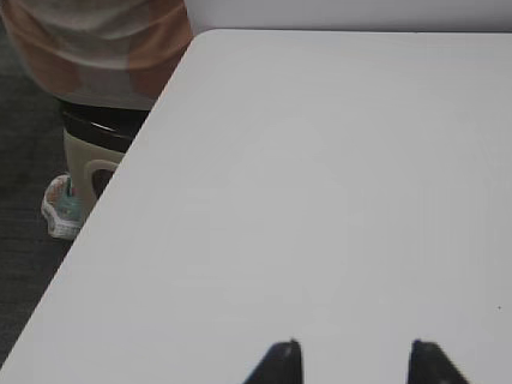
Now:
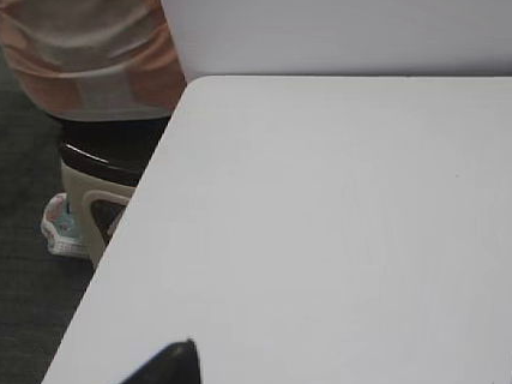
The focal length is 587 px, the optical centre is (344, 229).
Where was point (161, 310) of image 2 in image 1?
[165, 236]
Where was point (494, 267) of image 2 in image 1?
[502, 203]
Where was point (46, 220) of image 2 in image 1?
[46, 202]
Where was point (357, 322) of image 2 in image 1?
[364, 250]
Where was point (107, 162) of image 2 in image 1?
[110, 129]
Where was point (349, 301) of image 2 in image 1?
[355, 232]
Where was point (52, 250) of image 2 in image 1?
[51, 233]
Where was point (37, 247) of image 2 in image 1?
[37, 228]
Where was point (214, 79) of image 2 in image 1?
[219, 33]
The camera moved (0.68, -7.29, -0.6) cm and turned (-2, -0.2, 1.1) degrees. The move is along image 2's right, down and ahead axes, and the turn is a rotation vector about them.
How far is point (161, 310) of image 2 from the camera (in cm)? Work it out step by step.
Same point in image 1: (165, 236)
Lens distortion: small
With the camera's turn undone = (165, 236) rotated by (2, 0.2, -1.1) degrees = (167, 219)
Disparity in y = 219 - 310 = -91 px
Pixels from centre = 219 - 229 = -10 px
Depth = (focal length × move down - pixels from centre × move ahead) / disparity = (587 × (-7.29) - (-10) × (-0.6)) / (-91) = (-4279.23 - 6) / (-91) = -4285.23 / (-91) = 47.1 cm
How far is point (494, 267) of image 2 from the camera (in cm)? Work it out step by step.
Same point in image 1: (502, 203)
Lens distortion: small
With the camera's turn undone = (502, 203) rotated by (2, 0.2, -1.1) degrees = (504, 179)
Disparity in y = 179 - 267 = -88 px
Pixels from centre = 179 - 229 = -50 px
Depth = (focal length × move down - pixels from centre × move ahead) / disparity = (587 × (-7.29) - (-50) × (-0.6)) / (-88) = (-4279.23 - 30) / (-88) = -4309.23 / (-88) = 49.0 cm
